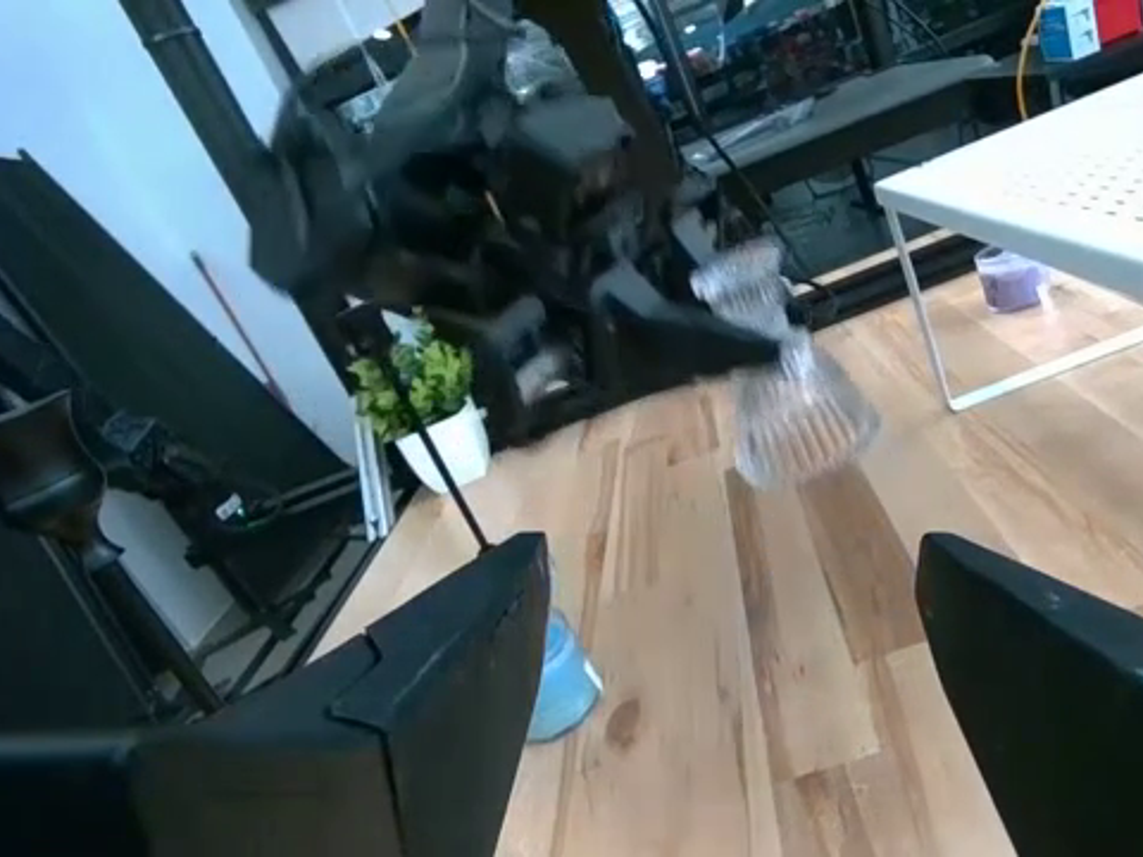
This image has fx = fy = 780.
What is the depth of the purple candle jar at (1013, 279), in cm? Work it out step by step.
Actual size ≈ 5.3 cm
Endpoints: (979, 279), (1048, 279)
Size in pixels = 1048 - 979 = 69 px
Distance = focal length · actual size / size in pixels = 780 · 5.3 / 69 = 59.9 cm
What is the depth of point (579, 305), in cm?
31.7
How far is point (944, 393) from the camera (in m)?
0.512
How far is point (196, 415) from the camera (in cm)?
242.2
